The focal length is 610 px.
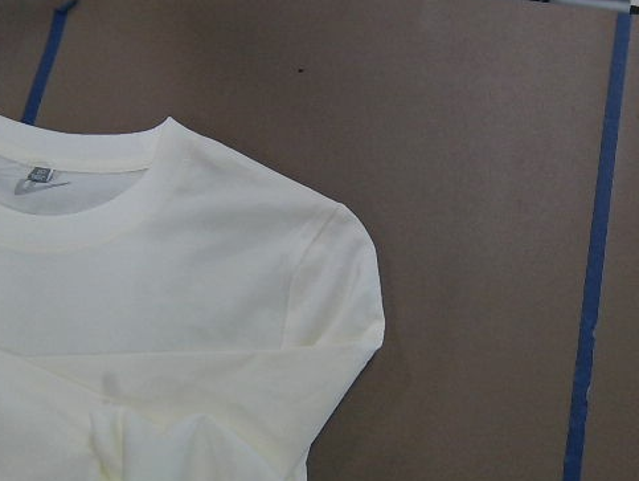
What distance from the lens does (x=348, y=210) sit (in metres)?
0.40

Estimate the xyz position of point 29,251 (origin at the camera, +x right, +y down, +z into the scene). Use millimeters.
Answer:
(-195, 7, 413)

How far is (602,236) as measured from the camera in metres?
0.39

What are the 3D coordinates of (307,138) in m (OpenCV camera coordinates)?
(-0.008, -0.070, 0.423)

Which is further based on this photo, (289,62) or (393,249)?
(289,62)

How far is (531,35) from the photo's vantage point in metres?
0.43

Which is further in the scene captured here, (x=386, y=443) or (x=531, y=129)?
(x=531, y=129)

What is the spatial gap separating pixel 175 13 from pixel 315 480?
0.34m

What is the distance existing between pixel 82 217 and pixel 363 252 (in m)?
0.19

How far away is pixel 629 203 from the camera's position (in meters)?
0.40

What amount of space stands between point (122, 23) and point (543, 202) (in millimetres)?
325

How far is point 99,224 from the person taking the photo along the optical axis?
0.41m

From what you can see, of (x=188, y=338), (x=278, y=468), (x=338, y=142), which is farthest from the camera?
(x=338, y=142)

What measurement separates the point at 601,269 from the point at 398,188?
0.453 feet

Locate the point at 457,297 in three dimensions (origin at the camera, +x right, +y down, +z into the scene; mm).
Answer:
(88, 36, 388)

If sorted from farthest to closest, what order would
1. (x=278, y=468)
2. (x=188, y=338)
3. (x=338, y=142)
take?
1. (x=338, y=142)
2. (x=188, y=338)
3. (x=278, y=468)

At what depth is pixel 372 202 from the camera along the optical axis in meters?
0.41

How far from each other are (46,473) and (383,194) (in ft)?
0.90

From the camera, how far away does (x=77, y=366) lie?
392mm

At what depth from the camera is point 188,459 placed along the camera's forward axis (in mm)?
370

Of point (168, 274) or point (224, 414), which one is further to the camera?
point (168, 274)

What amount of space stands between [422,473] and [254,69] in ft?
0.96

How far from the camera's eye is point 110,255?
0.41 meters
